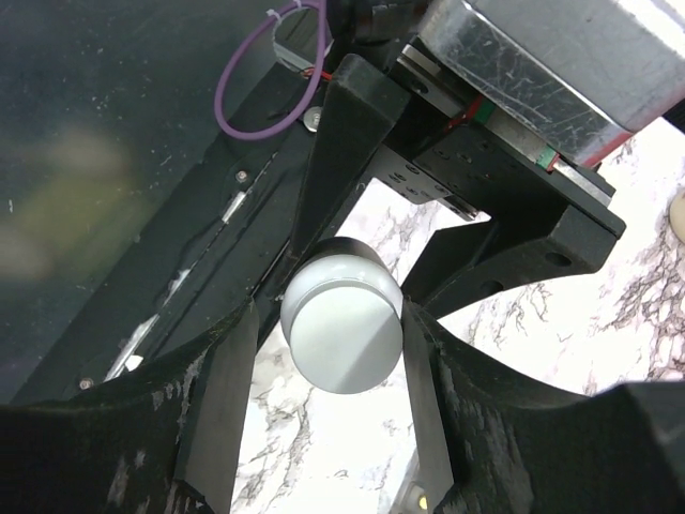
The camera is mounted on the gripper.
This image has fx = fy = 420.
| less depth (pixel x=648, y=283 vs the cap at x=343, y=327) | the cap at x=343, y=327 |
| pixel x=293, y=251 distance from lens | 6.9 in |
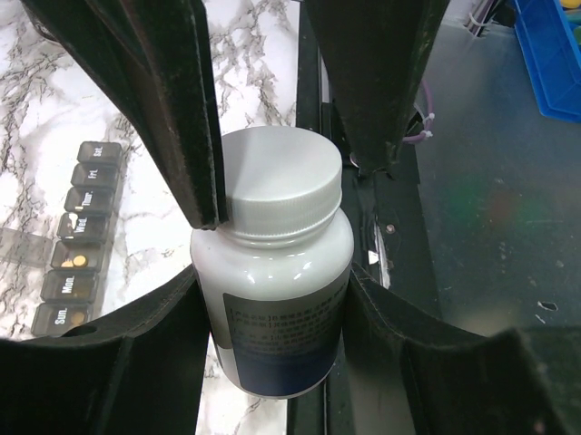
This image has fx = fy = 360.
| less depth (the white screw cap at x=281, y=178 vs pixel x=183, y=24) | pixel x=183, y=24 |
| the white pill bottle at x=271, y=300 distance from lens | 3.6 in |
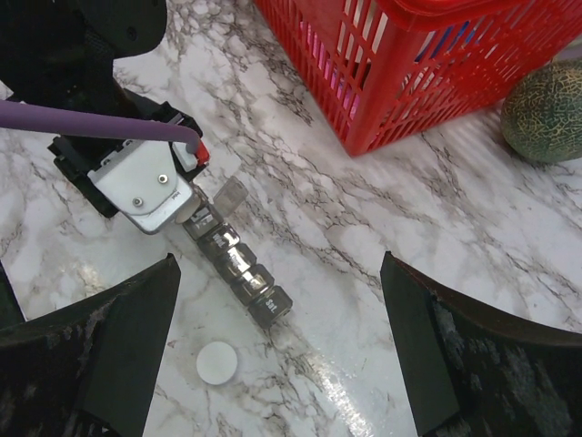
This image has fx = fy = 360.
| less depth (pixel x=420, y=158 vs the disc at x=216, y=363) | the disc at x=216, y=363 |
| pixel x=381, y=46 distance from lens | 10.7 in |
